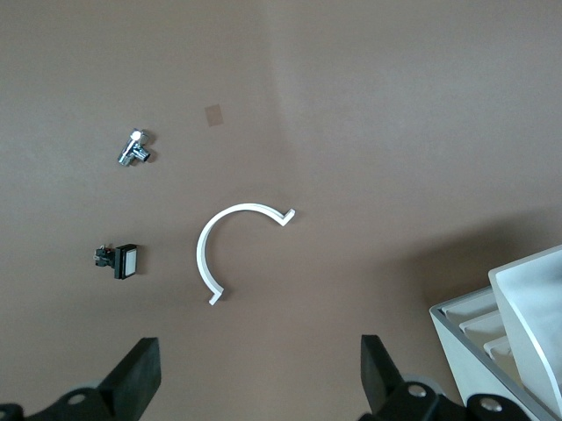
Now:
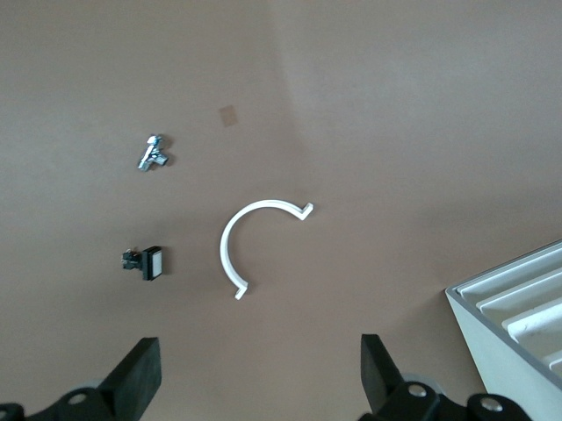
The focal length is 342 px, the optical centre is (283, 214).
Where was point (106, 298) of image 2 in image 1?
[76, 295]
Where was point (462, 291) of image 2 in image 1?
[446, 311]
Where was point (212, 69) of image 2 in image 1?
[200, 67]
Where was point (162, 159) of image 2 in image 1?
[144, 154]
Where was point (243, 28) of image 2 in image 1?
[234, 28]
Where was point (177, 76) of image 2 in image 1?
[165, 72]
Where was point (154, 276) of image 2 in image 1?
[127, 275]
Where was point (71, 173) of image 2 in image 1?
[50, 163]
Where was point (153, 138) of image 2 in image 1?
[136, 133]
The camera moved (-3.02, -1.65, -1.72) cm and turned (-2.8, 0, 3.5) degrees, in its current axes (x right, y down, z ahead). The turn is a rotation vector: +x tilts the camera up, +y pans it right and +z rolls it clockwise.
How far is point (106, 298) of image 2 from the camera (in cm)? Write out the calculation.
In image 1: (76, 295)
Lens distortion: small
Corrected for the turn = (76, 295) rotated by (2.8, 0, -3.5) degrees = (83, 290)
Shift in x = 83 - 106 = -23 px
Pixels from centre = 83 - 283 = -200 px
Depth = (focal length · move right - pixels from centre · move ahead) / shift = (342 · (-3.02) - (-200) · (-1.72)) / (-23) = (-1032.84 - 344) / (-23) = -1376.84 / (-23) = 59.9 cm
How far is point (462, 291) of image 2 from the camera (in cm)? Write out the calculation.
In image 1: (446, 311)
Lens distortion: small
Corrected for the turn = (446, 311) rotated by (2.8, 0, -3.5) degrees = (449, 283)
Shift in x = 449 - 462 = -13 px
Pixels from centre = 449 - 283 = 166 px
Depth = (focal length · move right - pixels from centre · move ahead) / shift = (342 · (-3.02) - 166 · (-1.72)) / (-13) = (-1032.84 - (-285.52)) / (-13) = -747.32 / (-13) = 57.5 cm
